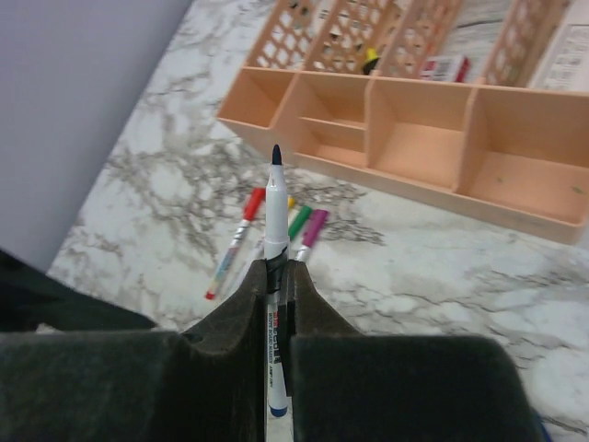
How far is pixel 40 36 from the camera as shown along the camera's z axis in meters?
0.558

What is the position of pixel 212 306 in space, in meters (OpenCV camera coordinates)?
(-0.096, 0.095, 0.412)

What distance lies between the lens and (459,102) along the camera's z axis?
265mm

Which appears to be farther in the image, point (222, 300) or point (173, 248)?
point (173, 248)

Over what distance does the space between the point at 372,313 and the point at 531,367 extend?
12.0 centimetres

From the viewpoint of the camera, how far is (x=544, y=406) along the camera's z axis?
0.237m

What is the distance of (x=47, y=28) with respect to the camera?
56.0 cm

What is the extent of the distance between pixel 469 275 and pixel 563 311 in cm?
6.4

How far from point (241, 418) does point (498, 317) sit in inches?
10.32

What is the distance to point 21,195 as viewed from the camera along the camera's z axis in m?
0.602

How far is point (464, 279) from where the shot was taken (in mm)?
288

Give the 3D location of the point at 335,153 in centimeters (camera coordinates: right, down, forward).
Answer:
(4.1, -7.3, 38.0)

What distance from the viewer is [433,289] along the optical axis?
0.297 meters

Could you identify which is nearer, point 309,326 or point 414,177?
point 309,326

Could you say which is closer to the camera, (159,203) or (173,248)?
(173,248)

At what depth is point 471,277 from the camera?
0.937ft

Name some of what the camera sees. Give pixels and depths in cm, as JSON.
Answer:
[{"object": "whitish pen", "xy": [275, 212], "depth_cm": 13.1}, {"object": "orange organiser", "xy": [414, 138], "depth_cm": 32.2}]

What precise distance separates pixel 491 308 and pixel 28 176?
69.7cm
